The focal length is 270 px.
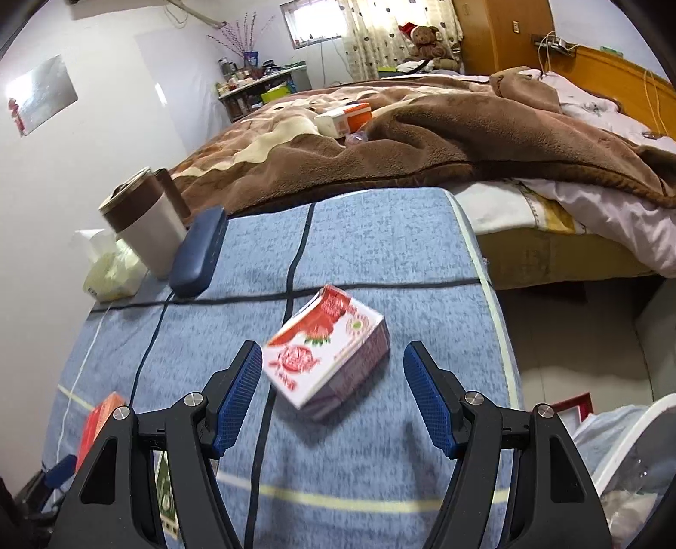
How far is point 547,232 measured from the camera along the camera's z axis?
0.363m

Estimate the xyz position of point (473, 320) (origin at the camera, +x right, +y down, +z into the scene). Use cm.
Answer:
(9.4, 3.1, 16.5)

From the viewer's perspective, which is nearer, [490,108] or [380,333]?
[380,333]

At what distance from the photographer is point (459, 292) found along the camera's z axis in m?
0.184

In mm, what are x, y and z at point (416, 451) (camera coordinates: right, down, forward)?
(45, 98, 120)

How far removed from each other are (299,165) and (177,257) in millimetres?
277

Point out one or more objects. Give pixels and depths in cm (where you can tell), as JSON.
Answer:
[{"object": "white bin", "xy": [628, 442]}, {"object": "strawberry carton", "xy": [330, 353], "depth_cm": 14.1}]

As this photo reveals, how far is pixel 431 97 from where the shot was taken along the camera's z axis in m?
0.462

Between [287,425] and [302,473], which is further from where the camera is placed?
[287,425]

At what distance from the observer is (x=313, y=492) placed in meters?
0.114

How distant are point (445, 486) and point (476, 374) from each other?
71 millimetres

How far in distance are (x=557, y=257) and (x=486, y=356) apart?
42.1cm

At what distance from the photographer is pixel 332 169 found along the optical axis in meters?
0.434

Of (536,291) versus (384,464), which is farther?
(536,291)

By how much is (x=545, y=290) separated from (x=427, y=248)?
0.710m

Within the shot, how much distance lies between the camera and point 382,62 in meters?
1.747

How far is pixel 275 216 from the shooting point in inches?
12.54

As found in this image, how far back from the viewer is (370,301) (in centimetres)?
19.5
